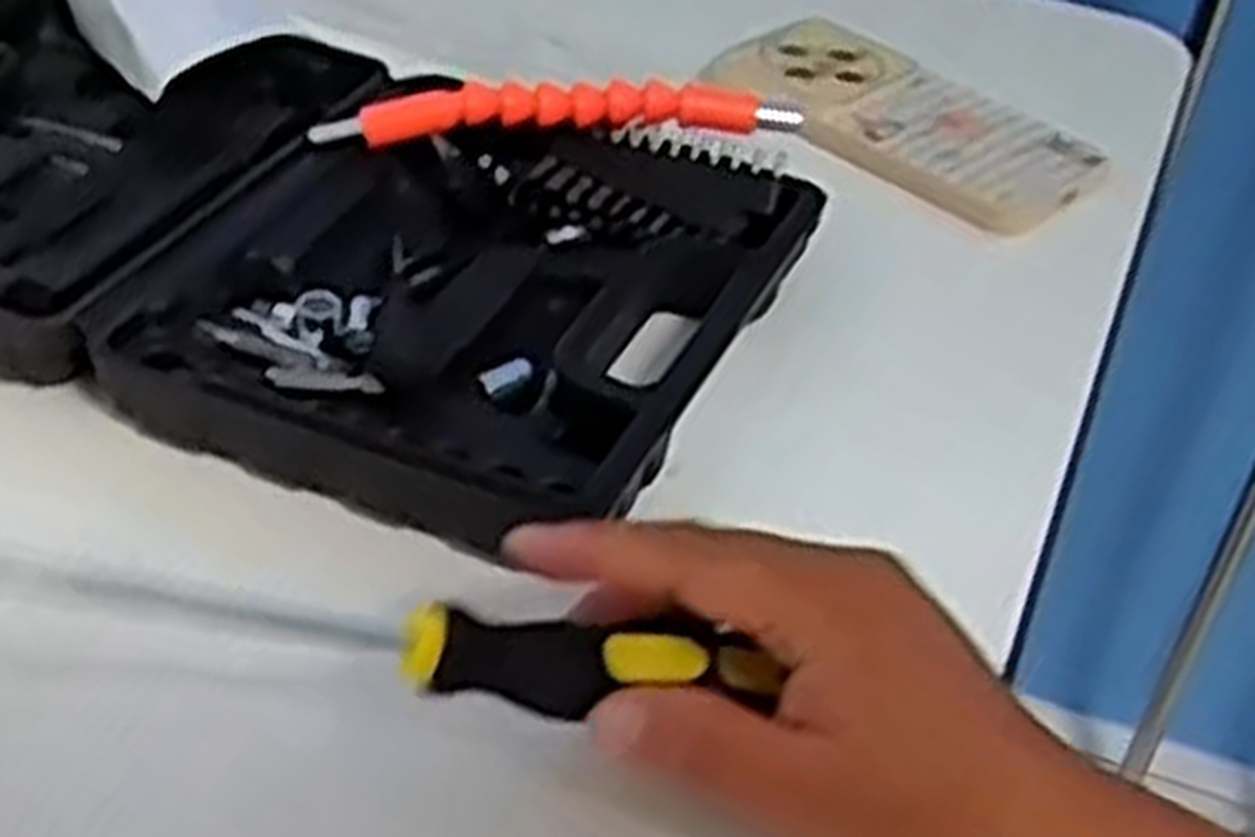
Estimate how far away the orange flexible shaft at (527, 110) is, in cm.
58.1
